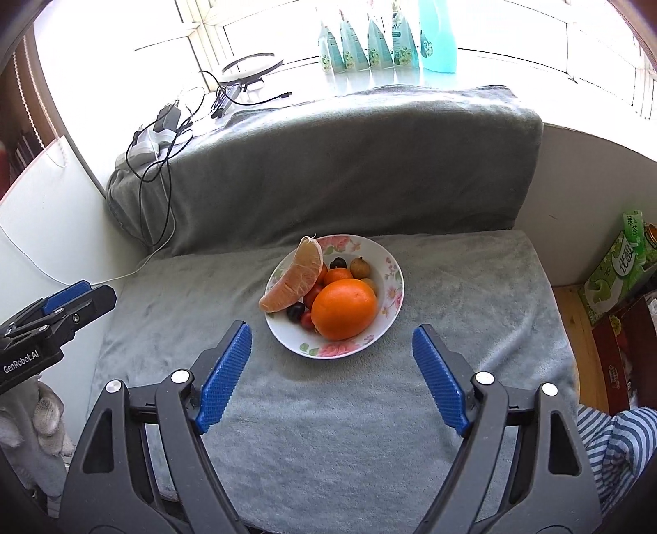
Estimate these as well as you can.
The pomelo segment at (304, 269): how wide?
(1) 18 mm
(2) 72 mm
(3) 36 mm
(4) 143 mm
3
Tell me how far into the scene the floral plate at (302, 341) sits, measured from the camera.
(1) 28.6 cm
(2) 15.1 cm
1
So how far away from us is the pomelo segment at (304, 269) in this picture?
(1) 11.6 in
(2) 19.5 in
1
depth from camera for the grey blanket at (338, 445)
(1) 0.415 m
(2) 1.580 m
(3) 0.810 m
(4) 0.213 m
4
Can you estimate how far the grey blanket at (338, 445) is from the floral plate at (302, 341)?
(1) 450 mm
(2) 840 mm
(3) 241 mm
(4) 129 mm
4
